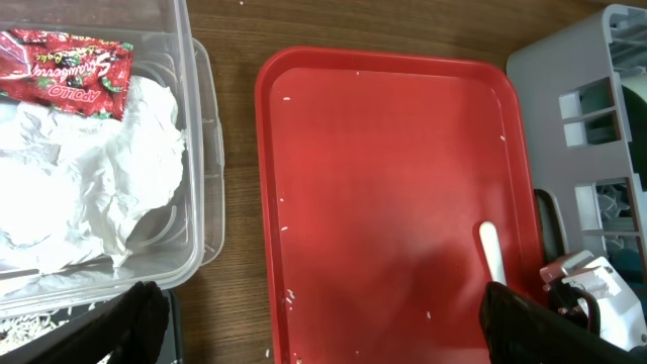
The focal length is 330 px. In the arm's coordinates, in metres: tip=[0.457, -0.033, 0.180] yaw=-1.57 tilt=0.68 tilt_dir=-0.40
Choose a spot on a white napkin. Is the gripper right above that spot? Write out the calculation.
White napkin: at (111, 182)
Spot straight below the gripper: (253, 257)
Error right in the picture ≈ -0.099 m
Error up in the picture ≈ 0.051 m
Picture right, in the arm's axes = (cos(yaw), sin(yaw)) = (cos(-1.57), sin(-1.57)) = (0.001, -1.000)
Picture up, in the arm's axes = (-sin(yaw), cos(yaw)) = (1.000, 0.001)
Move = error right * picture right + error up * picture up = -0.099 * (0.001, -1.000) + 0.051 * (1.000, 0.001) = (0.051, 0.099) m
New position = tip + move = (0.457, -0.033) + (0.051, 0.099) = (0.508, 0.066) m
Distance to move = sqrt(0.051^2 + 0.099^2) = 0.111 m
Lined up (within 0.02 m)? 0.111 >= 0.02, so no
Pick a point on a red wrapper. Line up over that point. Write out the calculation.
Red wrapper: at (66, 74)
Spot straight below the gripper: (253, 257)
Error right in the picture ≈ -0.137 m
Error up in the picture ≈ 0.125 m
Picture right, in the arm's axes = (cos(yaw), sin(yaw)) = (cos(-1.57), sin(-1.57)) = (0.001, -1.000)
Picture up, in the arm's axes = (-sin(yaw), cos(yaw)) = (1.000, 0.001)
Move = error right * picture right + error up * picture up = -0.137 * (0.001, -1.000) + 0.125 * (1.000, 0.001) = (0.125, 0.137) m
New position = tip + move = (0.457, -0.033) + (0.125, 0.137) = (0.582, 0.104) m
Distance to move = sqrt(0.125^2 + 0.137^2) = 0.185 m
Already lined up (within 0.02 m)? 0.185 >= 0.02, so no
